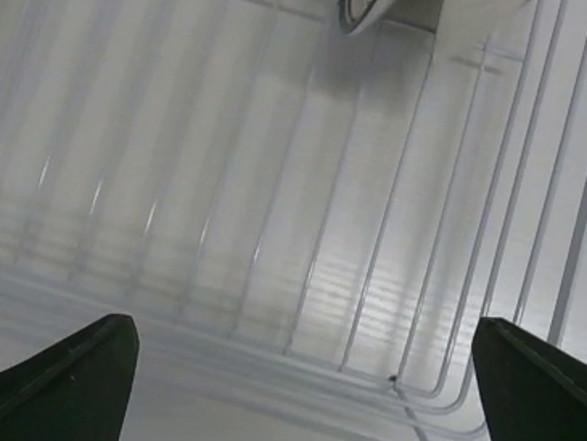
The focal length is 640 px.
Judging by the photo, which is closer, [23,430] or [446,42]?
[23,430]

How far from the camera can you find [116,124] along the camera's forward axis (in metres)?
0.365

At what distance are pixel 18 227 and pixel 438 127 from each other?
9.62 inches

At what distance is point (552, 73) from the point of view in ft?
1.220

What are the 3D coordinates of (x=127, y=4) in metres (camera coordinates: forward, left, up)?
(0.376, 0.097, 0.127)

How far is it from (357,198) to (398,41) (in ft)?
0.319

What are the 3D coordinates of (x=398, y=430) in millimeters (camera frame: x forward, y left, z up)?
(342, -57, -115)

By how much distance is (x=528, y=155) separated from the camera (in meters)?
0.364

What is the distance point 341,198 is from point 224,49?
0.111m

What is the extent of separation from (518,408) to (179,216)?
0.265 m

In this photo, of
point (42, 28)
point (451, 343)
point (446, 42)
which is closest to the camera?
point (446, 42)

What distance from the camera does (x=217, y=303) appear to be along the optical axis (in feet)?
1.150

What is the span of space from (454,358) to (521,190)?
4.08 inches

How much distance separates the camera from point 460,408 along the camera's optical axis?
13.51 inches

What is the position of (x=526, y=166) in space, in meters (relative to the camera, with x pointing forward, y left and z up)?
(0.364, -0.135, 0.031)

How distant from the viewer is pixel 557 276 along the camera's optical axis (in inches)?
13.94

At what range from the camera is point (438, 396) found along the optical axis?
345mm

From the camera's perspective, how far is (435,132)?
366 millimetres

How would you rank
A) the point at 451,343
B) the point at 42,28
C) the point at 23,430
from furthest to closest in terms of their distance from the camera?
the point at 42,28 → the point at 451,343 → the point at 23,430

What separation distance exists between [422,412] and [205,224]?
0.159m

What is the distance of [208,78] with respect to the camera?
1.213 feet

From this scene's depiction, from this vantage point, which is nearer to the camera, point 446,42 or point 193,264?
point 446,42
